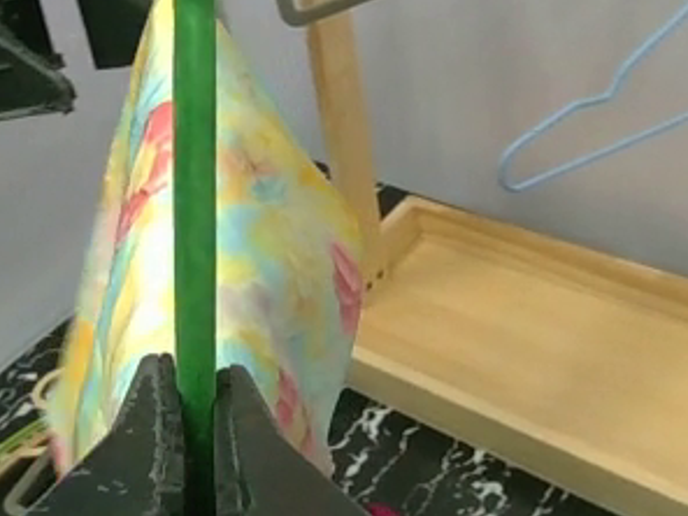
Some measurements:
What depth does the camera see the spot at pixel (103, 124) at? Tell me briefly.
1.080 m, roughly.
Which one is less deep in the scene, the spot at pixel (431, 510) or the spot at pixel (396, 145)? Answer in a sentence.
The spot at pixel (431, 510) sits closer.
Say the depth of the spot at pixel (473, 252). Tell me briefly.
Close to 1.031 m.
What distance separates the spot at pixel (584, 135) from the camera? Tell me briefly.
Close to 0.927 m.
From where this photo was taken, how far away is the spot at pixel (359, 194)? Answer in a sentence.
It's roughly 0.911 m from the lens.
